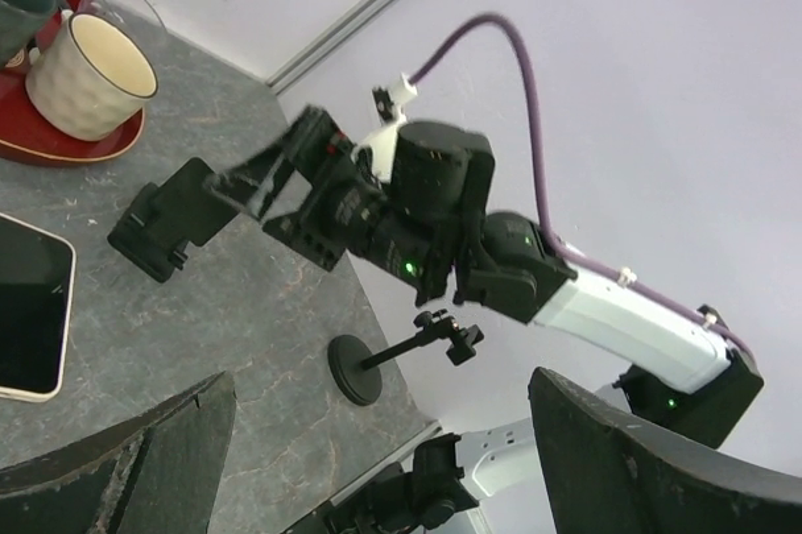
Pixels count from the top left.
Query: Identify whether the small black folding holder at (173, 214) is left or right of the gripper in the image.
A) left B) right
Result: A
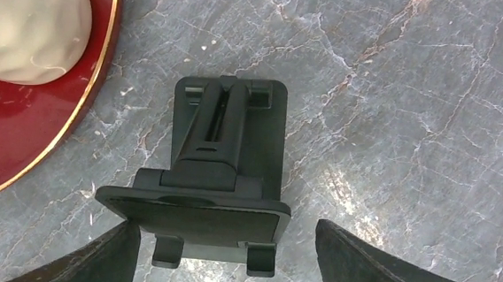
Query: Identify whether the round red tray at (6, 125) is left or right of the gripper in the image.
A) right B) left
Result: B
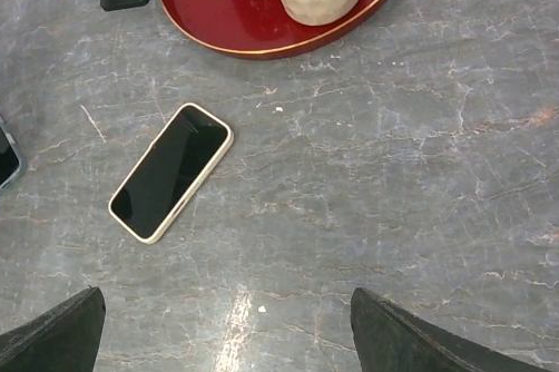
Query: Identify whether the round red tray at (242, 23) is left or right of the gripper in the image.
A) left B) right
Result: B
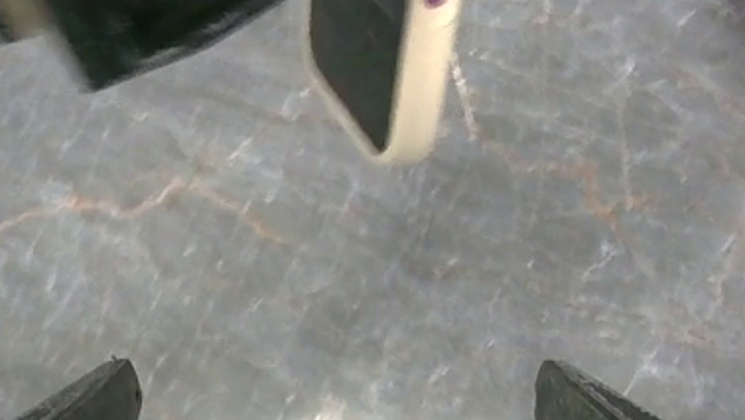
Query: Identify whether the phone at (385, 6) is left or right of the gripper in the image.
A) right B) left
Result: A
